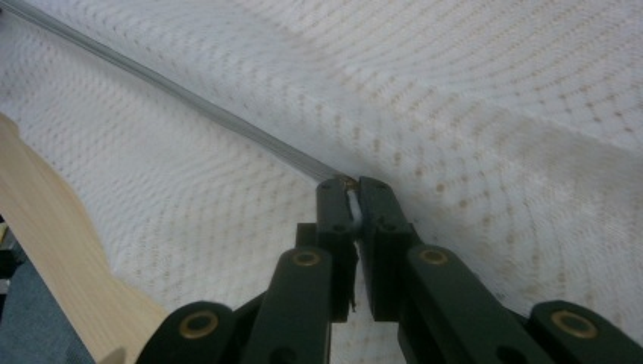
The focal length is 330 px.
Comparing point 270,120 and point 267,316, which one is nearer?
point 267,316

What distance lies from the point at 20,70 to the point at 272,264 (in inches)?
8.41

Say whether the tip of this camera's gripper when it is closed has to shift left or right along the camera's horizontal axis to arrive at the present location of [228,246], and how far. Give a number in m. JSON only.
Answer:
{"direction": "left", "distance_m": 0.050}

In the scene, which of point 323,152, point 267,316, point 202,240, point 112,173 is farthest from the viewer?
point 112,173

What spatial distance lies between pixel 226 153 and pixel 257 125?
0.025m

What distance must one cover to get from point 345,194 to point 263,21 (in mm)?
110

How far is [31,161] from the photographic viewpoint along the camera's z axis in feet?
0.695

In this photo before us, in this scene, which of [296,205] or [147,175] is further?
[147,175]

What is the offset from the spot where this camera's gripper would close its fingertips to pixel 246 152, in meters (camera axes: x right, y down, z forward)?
(-0.044, -0.020, 0.043)

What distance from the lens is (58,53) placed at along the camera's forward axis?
0.644ft

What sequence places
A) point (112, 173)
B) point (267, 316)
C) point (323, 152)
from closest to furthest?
point (267, 316), point (323, 152), point (112, 173)

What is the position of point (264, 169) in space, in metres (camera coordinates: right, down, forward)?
(-0.025, -0.006, 0.148)

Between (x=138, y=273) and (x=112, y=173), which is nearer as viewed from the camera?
(x=138, y=273)

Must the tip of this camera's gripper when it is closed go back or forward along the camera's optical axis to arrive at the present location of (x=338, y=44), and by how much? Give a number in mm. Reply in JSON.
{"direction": "forward", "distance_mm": 26}

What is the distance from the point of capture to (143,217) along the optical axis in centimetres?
16.5

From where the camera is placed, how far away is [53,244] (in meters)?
0.193

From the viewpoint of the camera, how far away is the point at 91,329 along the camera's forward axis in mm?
174

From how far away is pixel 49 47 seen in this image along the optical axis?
0.198 m

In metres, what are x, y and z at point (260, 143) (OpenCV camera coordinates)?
(-0.027, -0.017, 0.149)

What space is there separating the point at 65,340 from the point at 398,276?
268 millimetres

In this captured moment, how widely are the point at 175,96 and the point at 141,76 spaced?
25 mm

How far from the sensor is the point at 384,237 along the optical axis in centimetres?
7.5

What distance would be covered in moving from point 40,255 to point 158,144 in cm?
10.8

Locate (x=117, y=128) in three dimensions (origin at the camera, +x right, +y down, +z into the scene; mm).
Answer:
(-113, -30, 182)

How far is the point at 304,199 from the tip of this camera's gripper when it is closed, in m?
0.027

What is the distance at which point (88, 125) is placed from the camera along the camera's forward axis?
7.42 inches

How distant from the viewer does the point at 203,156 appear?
16.4 cm
